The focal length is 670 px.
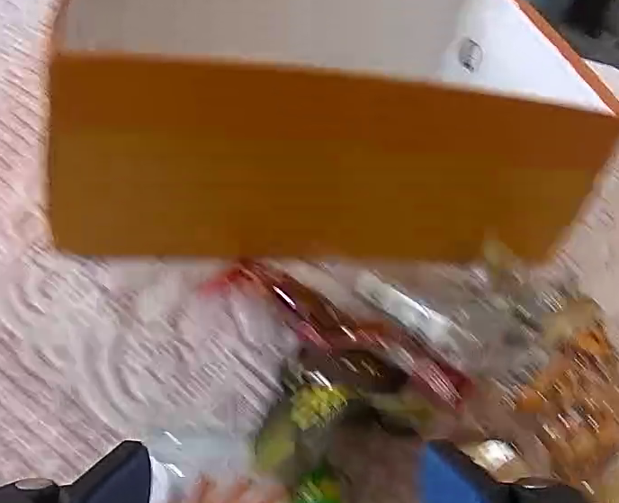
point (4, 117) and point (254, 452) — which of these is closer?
point (254, 452)

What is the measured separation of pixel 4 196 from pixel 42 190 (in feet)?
0.072

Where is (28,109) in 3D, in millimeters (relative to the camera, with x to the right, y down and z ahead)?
(-180, -94, 401)

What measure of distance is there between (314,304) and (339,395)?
61mm

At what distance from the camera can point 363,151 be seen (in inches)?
12.05

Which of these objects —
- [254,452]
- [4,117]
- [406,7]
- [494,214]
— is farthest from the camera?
[406,7]

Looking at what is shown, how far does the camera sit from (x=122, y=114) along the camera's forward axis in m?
0.267

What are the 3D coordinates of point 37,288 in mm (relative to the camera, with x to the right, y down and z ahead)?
(-131, 17, 306)

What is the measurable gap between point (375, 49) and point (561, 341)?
286mm

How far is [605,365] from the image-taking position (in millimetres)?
309

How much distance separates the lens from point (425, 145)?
12.19 inches

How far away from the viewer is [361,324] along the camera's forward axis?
0.300 meters

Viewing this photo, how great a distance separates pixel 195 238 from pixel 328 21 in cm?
23.5

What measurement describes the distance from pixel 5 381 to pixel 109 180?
3.96 inches

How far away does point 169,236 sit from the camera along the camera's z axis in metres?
0.325

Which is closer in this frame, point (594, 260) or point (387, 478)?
point (387, 478)

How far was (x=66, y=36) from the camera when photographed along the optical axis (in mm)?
277

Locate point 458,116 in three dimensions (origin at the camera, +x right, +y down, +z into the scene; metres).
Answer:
(0.069, -0.063, 0.301)

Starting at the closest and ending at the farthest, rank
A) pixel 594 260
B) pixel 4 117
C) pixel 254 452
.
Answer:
pixel 254 452, pixel 4 117, pixel 594 260

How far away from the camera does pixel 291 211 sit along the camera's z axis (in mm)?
326

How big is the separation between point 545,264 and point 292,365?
7.53 inches

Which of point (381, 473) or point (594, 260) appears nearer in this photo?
point (381, 473)

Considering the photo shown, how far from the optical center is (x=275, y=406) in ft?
0.872
